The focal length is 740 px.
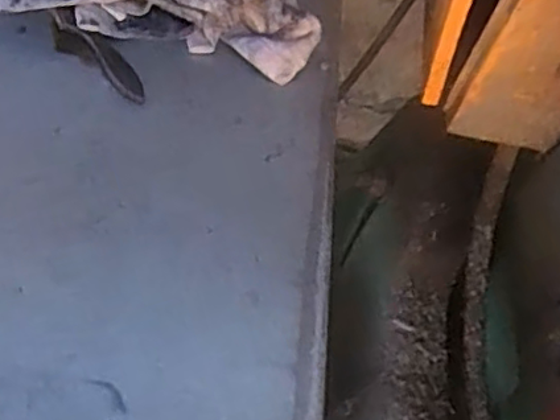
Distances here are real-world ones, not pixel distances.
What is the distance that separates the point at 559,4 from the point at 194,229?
0.328 metres

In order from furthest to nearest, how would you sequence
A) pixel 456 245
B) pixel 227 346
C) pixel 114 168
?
pixel 456 245 → pixel 114 168 → pixel 227 346

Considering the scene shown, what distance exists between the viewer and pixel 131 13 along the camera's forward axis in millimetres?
643

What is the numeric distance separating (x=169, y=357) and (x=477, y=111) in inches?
14.43

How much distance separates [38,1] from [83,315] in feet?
0.901

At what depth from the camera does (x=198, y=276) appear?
53.5 centimetres

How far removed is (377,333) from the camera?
2.842ft

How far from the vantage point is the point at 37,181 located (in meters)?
0.546

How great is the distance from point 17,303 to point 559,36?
1.520 feet

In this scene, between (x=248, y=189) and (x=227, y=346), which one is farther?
(x=248, y=189)

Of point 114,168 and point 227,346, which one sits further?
point 114,168

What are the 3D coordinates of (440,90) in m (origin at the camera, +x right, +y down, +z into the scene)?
(0.143, -0.110, 0.697)

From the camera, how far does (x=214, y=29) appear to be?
63.9cm

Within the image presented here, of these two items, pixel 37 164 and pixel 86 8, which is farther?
pixel 86 8

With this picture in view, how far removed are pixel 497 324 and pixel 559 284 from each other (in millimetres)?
131

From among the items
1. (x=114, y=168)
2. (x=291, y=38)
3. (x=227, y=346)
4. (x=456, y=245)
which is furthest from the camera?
(x=456, y=245)

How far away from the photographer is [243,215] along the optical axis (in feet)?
1.882

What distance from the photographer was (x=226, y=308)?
0.526 metres

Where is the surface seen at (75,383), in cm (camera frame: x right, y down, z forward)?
(-13.3, 11.2, 48.0)

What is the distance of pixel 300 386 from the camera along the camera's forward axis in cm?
51.1

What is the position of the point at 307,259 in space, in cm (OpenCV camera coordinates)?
(1.8, 3.5, 55.9)

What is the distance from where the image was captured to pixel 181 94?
2.039ft

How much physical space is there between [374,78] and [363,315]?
0.849 meters
